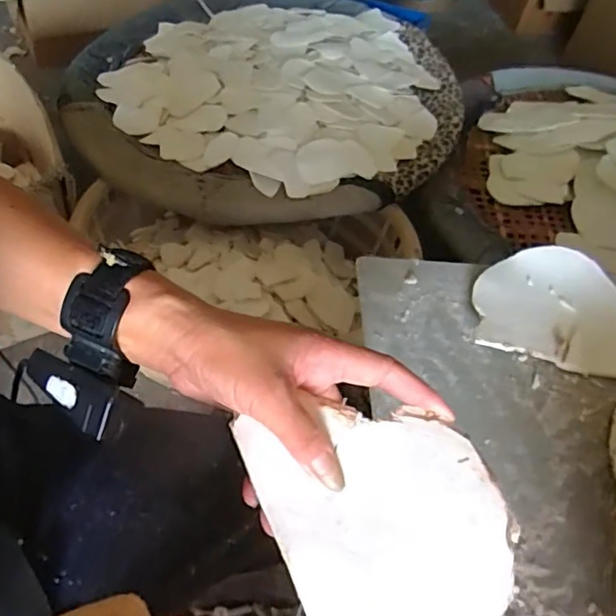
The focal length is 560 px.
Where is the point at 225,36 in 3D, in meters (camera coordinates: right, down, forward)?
(-0.209, -0.692, 1.323)

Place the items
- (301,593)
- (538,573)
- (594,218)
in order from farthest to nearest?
(594,218), (538,573), (301,593)

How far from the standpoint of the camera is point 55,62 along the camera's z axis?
1646 millimetres

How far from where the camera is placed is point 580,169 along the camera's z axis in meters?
1.042

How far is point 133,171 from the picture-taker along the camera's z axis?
3.226 ft

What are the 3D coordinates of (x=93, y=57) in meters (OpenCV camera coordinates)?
(-0.522, -0.610, 1.236)

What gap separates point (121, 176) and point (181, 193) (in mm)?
137

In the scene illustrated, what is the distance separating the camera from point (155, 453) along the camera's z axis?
17.65 inches

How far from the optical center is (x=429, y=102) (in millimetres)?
1195

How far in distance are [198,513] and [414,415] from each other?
19.6 cm

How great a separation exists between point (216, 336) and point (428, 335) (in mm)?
258

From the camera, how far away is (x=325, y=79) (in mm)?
1170

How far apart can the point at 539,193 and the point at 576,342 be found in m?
0.624

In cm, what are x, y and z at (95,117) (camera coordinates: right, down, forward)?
(-44.9, -40.2, 109.1)

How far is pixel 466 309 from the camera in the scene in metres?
0.520

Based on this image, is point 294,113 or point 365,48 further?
point 365,48

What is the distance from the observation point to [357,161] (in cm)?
103.3

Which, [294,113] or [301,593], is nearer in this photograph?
[301,593]

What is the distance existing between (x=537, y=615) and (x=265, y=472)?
0.667ft

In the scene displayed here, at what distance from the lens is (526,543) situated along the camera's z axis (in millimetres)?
414

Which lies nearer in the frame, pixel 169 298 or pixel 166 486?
pixel 169 298

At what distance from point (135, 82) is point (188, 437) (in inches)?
38.87

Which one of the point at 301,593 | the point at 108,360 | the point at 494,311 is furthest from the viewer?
the point at 494,311
